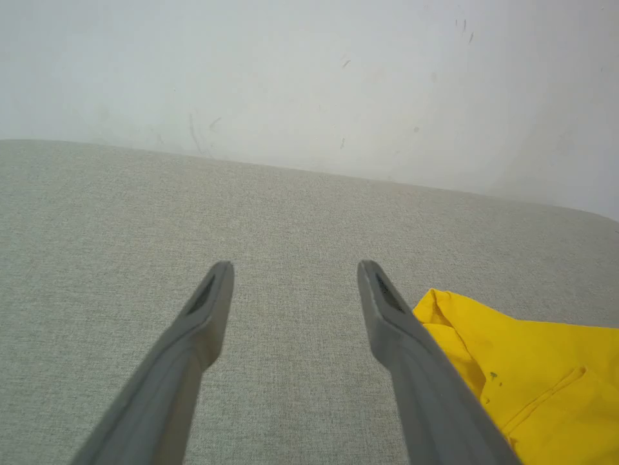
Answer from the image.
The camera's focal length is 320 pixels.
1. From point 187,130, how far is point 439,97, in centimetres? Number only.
44.5
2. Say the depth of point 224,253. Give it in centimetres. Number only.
28.6
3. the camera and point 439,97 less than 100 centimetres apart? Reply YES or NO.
YES
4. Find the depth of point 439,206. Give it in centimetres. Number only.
43.0
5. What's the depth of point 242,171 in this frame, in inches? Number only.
17.1
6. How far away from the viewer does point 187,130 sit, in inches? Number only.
22.2
